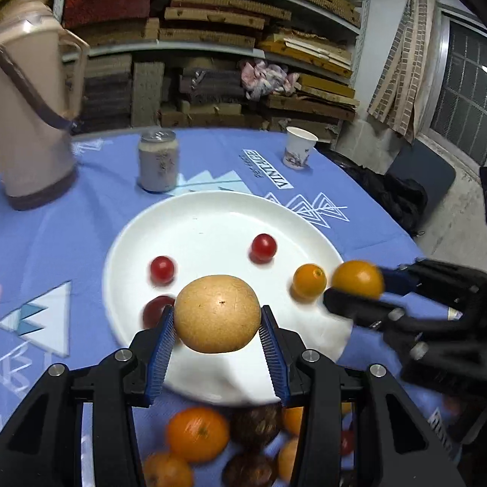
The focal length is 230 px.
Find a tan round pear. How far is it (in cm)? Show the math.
Pixel: (217, 314)
Edges: (173, 317), (260, 311)
Apparent span = √((260 − 173)² + (317 − 311)²) = 87 px
Actual span ≈ 4.2 cm
Distance from the camera = focal length × actual span / apparent span = 230 × 4.2 / 87 = 11.1 cm
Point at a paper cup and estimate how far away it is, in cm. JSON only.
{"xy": [297, 148], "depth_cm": 44.6}
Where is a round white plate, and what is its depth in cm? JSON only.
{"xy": [217, 222], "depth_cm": 30.5}
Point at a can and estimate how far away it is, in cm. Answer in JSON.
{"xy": [158, 162], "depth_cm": 31.6}
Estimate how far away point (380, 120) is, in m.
1.053
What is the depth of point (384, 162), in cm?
121.4
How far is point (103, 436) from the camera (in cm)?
4.1
